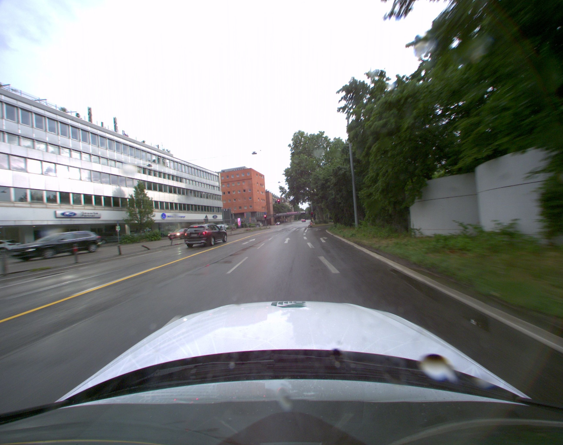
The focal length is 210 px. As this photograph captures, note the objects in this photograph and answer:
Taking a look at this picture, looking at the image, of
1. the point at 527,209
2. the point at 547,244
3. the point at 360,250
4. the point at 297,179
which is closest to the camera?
the point at 547,244

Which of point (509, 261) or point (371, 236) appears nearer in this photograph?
point (509, 261)

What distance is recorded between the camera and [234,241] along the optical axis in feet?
60.8

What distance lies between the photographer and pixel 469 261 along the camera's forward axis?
5.33 meters

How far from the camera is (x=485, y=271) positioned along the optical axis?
451 centimetres

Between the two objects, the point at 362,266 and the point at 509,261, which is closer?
the point at 509,261

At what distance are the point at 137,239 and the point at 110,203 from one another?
445 inches

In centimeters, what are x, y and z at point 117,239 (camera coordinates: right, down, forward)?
(-2715, 271, 3550)

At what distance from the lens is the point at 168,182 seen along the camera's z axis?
143ft

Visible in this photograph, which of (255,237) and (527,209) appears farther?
(255,237)

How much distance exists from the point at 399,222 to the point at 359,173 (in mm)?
7343

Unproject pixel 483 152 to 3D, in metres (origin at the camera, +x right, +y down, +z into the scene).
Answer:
(6.87, -2.34, 7.00)

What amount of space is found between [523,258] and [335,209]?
1007 inches

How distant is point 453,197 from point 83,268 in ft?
53.1

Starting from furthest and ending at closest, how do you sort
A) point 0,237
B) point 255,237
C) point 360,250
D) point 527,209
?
point 0,237 > point 255,237 > point 360,250 > point 527,209

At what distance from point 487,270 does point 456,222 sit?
639 centimetres

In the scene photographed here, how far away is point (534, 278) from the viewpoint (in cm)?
390

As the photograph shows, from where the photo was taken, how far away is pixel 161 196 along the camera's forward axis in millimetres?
41817

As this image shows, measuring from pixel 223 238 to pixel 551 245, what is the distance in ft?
57.3

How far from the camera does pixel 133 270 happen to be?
7618 mm

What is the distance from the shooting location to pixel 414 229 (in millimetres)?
12074

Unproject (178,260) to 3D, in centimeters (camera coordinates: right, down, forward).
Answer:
(-458, 165, 947)

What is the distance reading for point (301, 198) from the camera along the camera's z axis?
6238 centimetres
